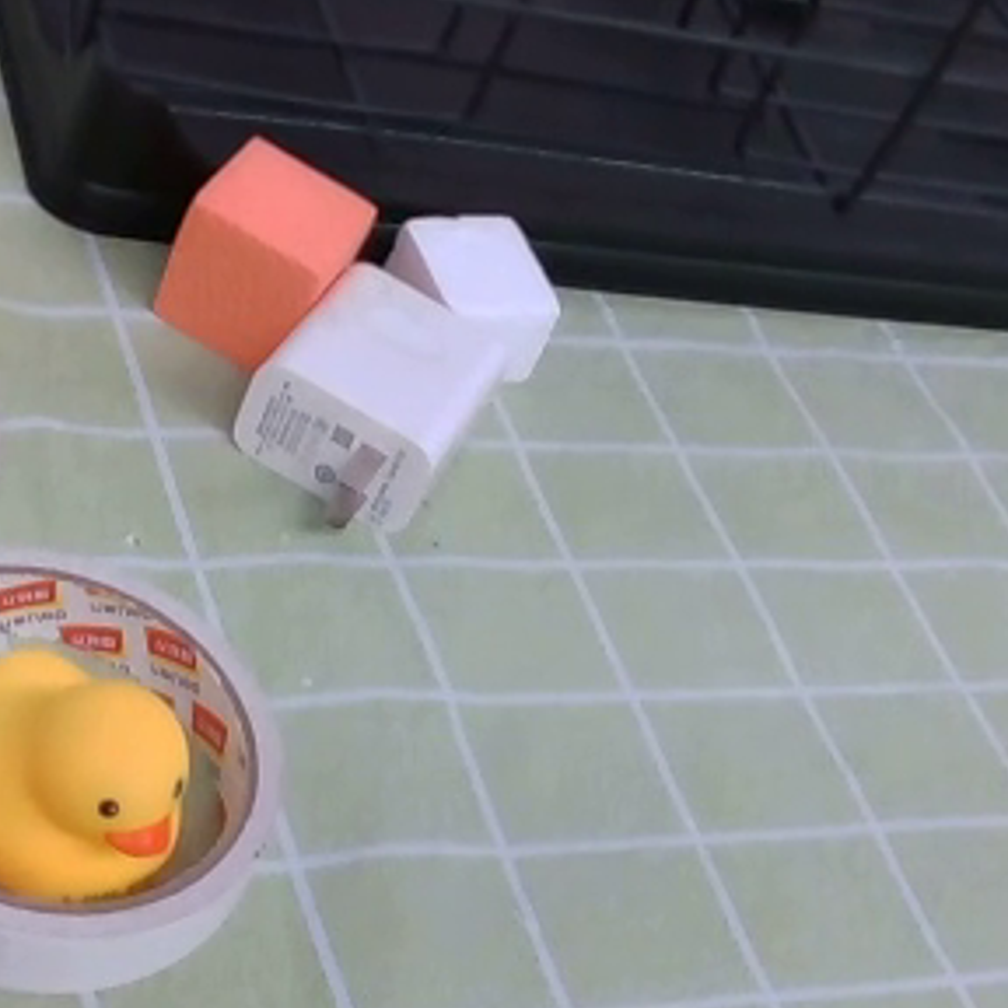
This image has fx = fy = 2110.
Horizontal position check: is the duck right or left of the orange block at column 274, row 229 in the image?
Answer: left
Would you say the orange block at column 274, row 229 is narrower than 0.05m?
Answer: yes
In the image, is the orange block at column 274, row 229 down or up with respect to the duck?
Answer: up
